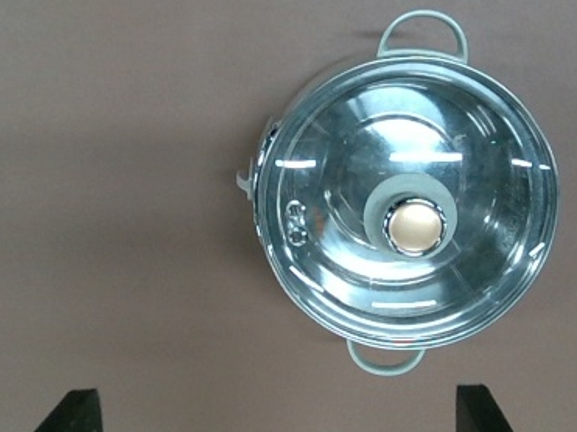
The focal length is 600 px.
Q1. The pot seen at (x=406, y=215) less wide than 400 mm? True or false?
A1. true

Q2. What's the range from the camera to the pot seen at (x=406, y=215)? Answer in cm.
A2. 43.3

